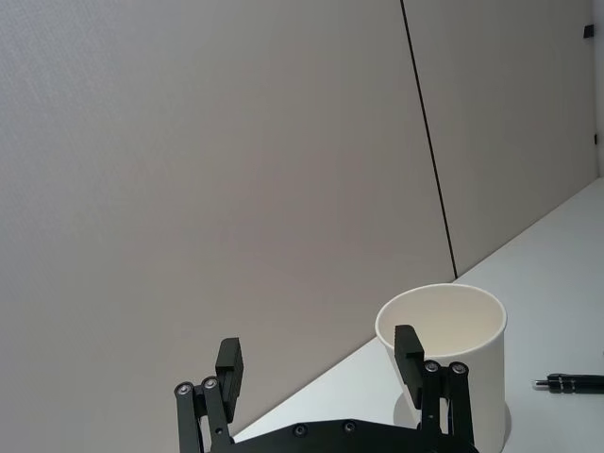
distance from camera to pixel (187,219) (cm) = 31.8
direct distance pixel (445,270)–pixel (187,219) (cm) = 34.1
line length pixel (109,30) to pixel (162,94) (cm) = 5.6
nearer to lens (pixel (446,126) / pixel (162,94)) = pixel (162,94)
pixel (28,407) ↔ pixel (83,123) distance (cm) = 21.5
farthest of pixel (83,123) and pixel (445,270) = pixel (445,270)
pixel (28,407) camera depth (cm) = 27.4
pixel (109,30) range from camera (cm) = 27.3
